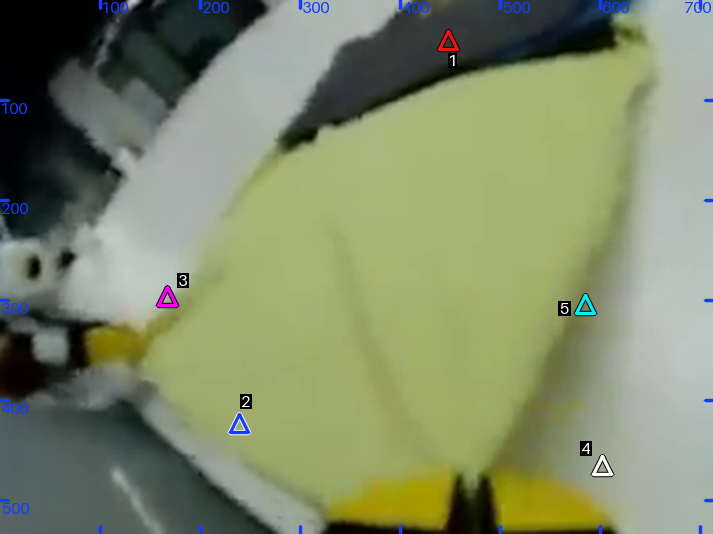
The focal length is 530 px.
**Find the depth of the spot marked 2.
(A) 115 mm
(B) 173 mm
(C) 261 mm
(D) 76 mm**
C

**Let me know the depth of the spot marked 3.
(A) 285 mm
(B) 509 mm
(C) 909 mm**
B

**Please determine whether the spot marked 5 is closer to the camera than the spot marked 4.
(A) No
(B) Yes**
A

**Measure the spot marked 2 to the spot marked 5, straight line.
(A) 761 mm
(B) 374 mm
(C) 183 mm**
C

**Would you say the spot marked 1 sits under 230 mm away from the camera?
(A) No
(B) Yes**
A

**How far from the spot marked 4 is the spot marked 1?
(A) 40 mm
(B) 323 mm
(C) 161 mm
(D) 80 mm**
B

